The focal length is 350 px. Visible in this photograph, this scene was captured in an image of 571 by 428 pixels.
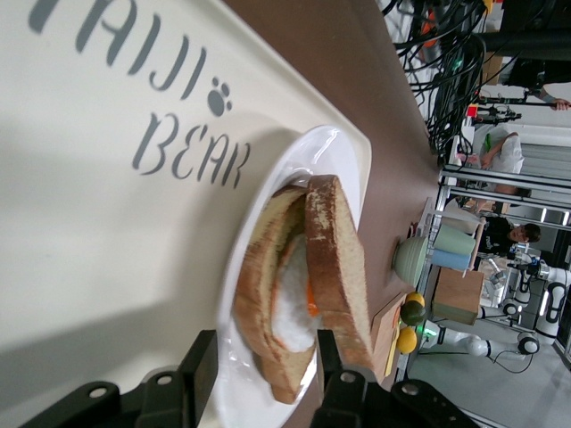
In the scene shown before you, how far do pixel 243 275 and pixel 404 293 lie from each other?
89.8 cm

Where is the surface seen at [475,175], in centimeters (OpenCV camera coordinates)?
(69.0, -15.8, 126.2)

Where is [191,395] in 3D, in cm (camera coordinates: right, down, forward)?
(-3.5, 6.4, 12.3)

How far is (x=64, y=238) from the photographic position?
131 millimetres

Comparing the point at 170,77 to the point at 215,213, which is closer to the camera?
the point at 170,77

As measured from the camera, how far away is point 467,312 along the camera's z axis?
2.745 metres

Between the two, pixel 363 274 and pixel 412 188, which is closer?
pixel 363 274

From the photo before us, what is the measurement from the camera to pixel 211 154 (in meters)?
0.192

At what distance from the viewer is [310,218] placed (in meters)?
0.214

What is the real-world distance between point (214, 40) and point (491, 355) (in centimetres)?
285.6

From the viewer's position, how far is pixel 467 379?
2.332 metres

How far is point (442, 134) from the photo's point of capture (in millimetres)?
1067

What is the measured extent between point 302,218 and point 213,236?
0.059 metres

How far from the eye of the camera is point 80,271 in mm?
139

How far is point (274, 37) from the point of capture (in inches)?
8.62

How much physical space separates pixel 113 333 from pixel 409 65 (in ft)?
1.850

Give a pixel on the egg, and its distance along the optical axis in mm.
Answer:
(290, 312), 230 mm

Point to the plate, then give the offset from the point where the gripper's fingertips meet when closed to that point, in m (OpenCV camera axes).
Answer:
(314, 147), offset (0.029, -0.113, 0.086)

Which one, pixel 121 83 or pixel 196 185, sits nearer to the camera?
pixel 121 83
